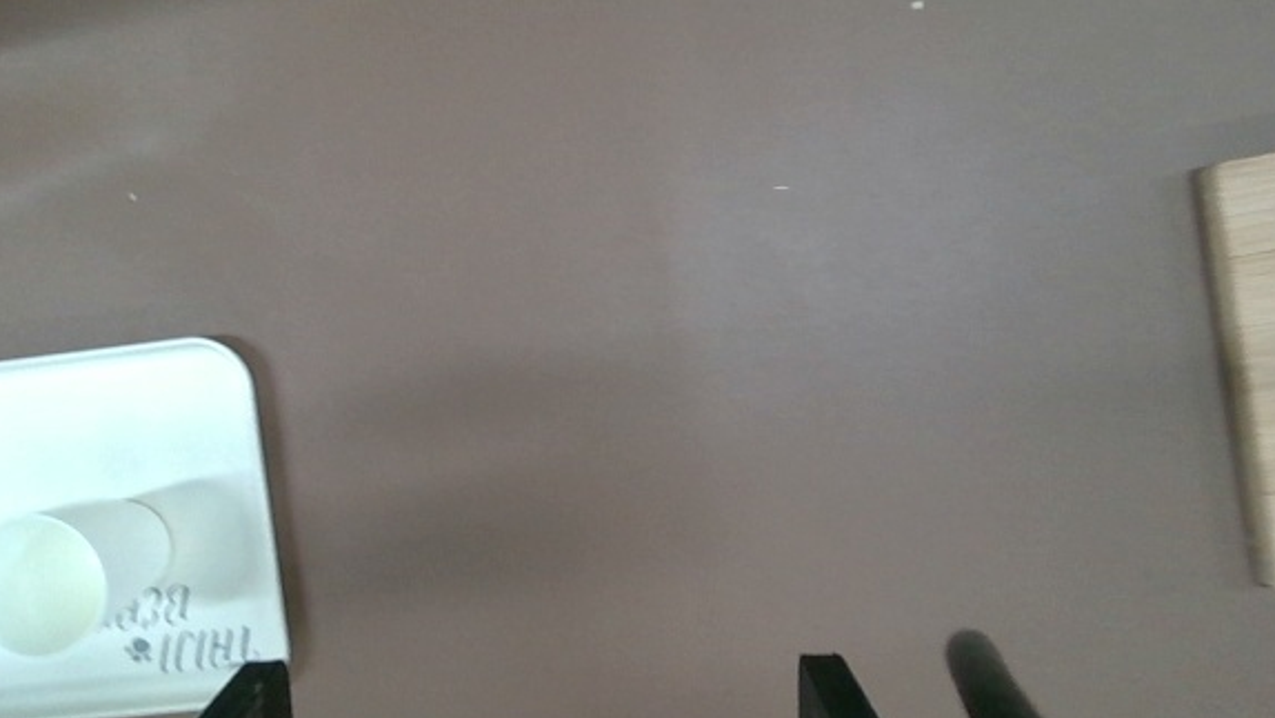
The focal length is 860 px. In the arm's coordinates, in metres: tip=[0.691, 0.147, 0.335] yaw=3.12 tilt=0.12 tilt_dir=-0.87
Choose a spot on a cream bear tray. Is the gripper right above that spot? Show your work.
Cream bear tray: at (154, 425)
Going straight down, the gripper lands at: (623, 444)
Gap right in the picture ≈ -0.281 m
Gap up in the picture ≈ 0.012 m
Picture right, in the arm's axes = (cos(yaw), sin(yaw)) = (cos(3.12), sin(3.12)) = (-1.000, 0.022)
Picture up, in the arm's axes = (-sin(yaw), cos(yaw)) = (-0.022, -1.000)
Move = gap right · picture right + gap up · picture up = -0.281 · (-1.000, 0.022) + 0.012 · (-0.022, -1.000) = (0.281, -0.018) m
Target = tip + move = (0.691, 0.147) + (0.281, -0.018) = (0.972, 0.129) m
Length of the move = √(0.281² + (-0.018)²) = 0.282 m
Lined up (within 0.02 m)? 0.282 ≥ 0.02, so no
